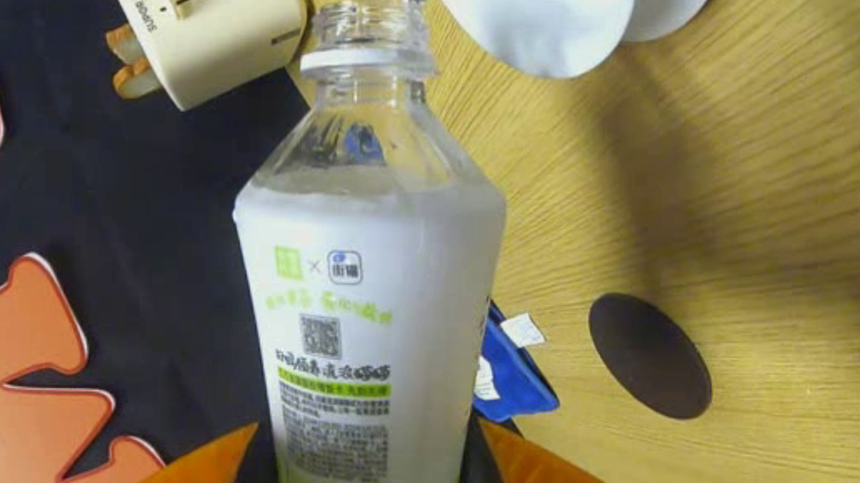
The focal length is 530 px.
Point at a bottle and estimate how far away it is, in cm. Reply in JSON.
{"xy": [369, 214], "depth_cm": 9.4}
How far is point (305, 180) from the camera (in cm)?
10.1
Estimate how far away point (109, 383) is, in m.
0.505
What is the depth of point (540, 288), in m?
0.358
